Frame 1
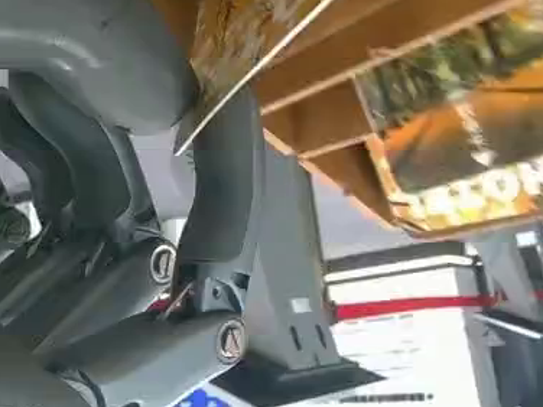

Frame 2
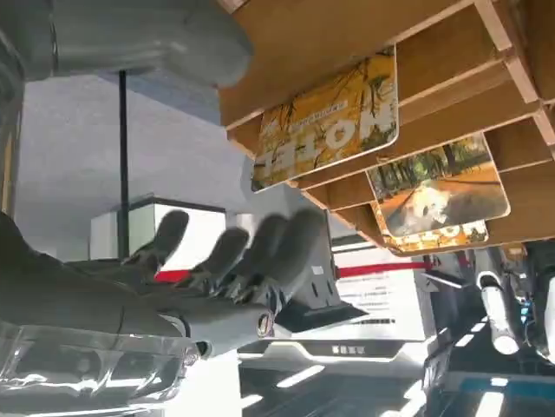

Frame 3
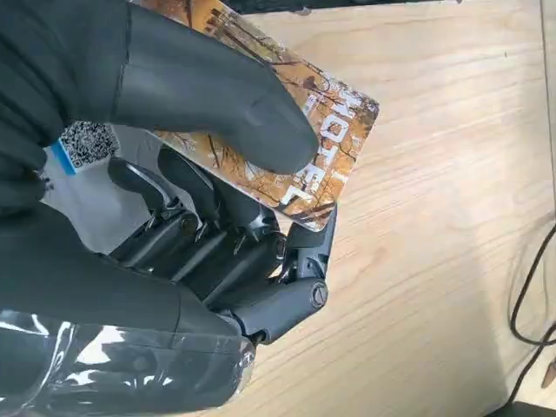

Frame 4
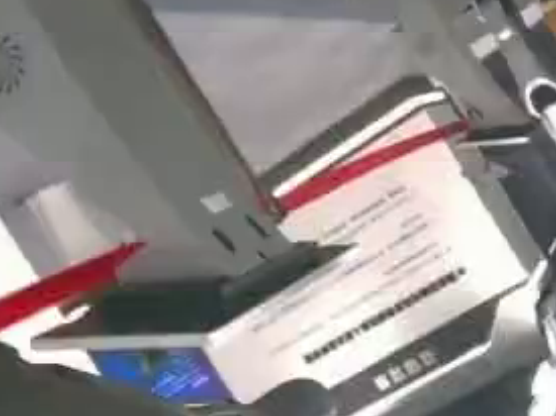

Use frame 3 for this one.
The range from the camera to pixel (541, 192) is 38 cm.
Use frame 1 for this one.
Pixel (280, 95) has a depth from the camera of 18 cm.
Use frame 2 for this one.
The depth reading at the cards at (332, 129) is 12 cm.
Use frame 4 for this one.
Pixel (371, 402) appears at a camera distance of 812 cm.
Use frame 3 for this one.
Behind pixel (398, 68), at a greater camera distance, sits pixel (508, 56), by 6 cm.
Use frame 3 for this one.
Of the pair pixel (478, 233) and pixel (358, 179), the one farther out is pixel (478, 233).
